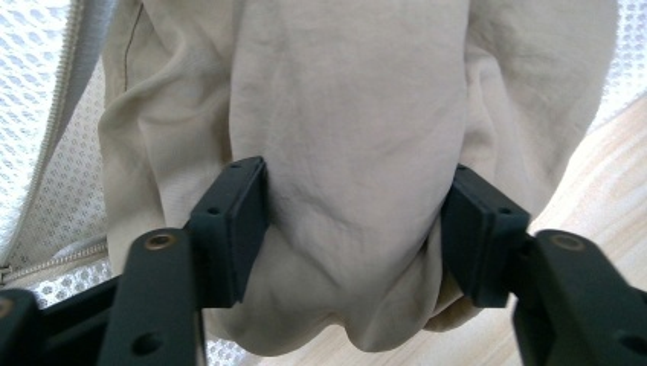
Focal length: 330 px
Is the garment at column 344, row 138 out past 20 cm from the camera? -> No.
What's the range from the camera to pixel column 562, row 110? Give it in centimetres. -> 10.6 cm.
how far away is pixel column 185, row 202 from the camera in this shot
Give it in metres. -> 0.104 m.
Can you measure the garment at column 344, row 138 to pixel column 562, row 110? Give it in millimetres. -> 81 mm.
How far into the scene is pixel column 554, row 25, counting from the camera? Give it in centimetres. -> 10.3 cm.
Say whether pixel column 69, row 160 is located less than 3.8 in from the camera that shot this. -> No.
